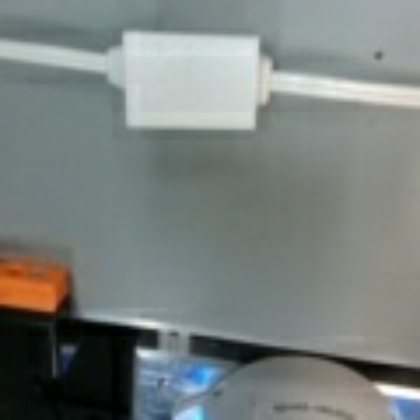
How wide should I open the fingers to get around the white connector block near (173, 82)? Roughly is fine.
1 in
